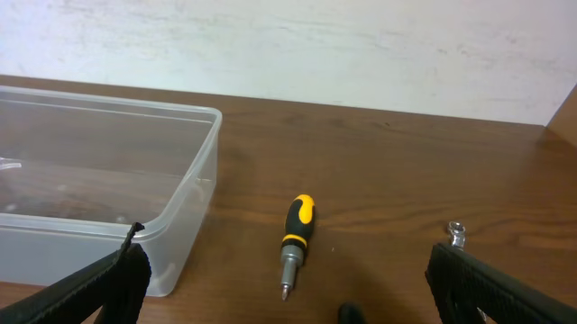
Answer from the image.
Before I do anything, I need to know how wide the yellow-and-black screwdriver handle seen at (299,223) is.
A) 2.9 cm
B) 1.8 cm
A) 2.9 cm
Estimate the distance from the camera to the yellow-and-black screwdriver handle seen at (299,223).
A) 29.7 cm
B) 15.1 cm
A) 29.7 cm
